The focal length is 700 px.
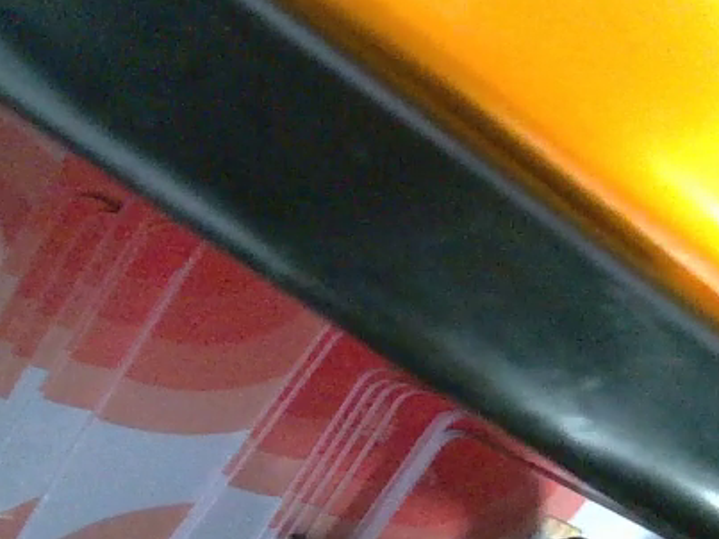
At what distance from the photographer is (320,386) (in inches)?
3.45

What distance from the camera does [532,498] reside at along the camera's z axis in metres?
0.094

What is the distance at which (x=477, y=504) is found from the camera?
93 millimetres

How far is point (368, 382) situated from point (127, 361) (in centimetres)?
2.9

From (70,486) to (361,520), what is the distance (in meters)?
0.036

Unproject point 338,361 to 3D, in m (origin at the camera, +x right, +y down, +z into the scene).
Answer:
(-0.003, 0.012, 0.087)

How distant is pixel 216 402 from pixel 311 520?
0.065 feet

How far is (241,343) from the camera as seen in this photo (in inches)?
3.40

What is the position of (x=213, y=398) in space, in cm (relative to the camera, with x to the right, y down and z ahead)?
(-1.8, 1.6, 8.7)

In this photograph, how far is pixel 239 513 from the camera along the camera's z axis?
87mm

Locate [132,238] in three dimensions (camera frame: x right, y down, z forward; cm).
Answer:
(-2.6, -0.3, 8.4)

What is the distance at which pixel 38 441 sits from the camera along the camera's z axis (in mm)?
88

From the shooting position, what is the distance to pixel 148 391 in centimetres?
8.7

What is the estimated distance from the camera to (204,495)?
0.086 metres

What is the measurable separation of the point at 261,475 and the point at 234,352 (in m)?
0.016

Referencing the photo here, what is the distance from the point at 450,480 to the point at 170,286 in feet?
0.144

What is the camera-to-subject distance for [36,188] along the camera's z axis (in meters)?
0.081
